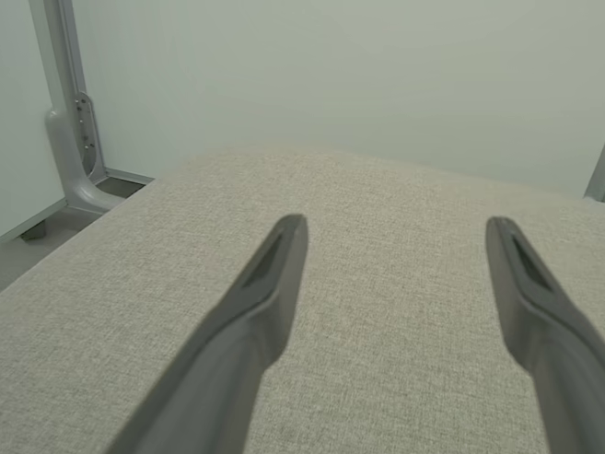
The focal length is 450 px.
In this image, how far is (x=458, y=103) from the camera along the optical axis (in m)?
0.708

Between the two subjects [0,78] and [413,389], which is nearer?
[413,389]

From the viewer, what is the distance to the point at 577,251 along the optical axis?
1.098 feet

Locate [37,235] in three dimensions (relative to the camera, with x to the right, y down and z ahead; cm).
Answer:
(-49.0, 1.4, 92.9)

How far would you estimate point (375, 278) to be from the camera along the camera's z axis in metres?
0.309

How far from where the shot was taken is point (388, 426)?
222 mm

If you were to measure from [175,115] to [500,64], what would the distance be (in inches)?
24.03

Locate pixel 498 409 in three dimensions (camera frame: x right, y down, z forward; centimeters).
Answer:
(10.2, 9.6, 22.5)

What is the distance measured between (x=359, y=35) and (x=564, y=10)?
12.36 inches

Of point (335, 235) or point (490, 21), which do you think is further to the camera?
point (490, 21)

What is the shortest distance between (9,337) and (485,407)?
0.270 m

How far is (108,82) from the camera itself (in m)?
0.930

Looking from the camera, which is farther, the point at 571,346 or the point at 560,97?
the point at 560,97

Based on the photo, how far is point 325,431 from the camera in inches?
8.77

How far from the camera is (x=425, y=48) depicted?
683mm

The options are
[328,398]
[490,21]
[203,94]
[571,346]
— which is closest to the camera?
[571,346]

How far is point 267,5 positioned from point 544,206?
1.851ft

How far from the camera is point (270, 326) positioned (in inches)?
3.33

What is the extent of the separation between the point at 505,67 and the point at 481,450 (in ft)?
2.021

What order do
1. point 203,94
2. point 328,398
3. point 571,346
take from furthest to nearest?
point 203,94, point 328,398, point 571,346

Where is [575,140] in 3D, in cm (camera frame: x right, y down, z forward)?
(44.6, -14.2, 66.7)

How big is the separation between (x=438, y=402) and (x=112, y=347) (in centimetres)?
18.1

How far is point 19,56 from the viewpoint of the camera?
75.8cm
